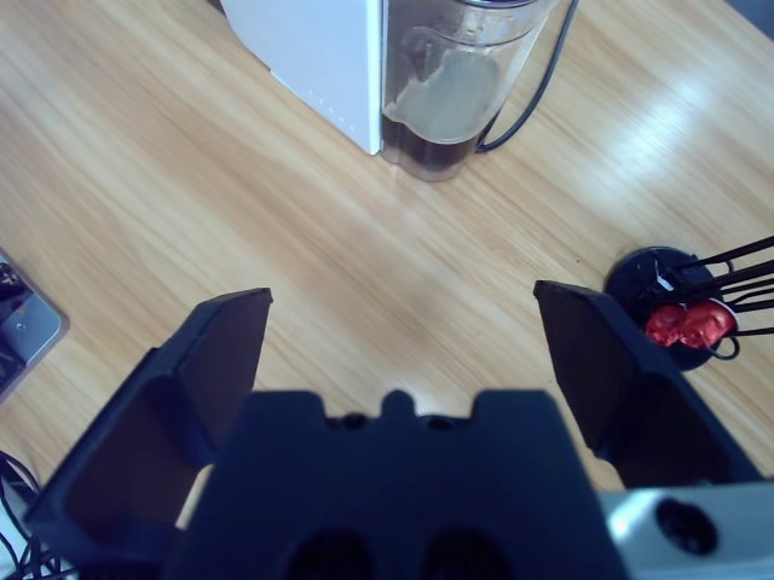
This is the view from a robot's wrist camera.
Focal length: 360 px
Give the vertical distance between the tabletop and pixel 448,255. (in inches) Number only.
0.0
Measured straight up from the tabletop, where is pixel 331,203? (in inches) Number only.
0.0
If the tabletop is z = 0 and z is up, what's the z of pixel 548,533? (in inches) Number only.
10.1
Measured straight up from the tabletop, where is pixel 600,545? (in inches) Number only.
10.1
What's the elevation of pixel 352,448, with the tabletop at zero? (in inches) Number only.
9.7
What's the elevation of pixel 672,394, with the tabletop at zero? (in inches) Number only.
9.1
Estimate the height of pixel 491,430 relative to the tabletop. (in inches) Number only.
9.7
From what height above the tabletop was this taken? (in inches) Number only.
11.7
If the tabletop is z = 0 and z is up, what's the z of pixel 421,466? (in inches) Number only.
9.8
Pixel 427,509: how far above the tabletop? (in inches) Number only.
10.0
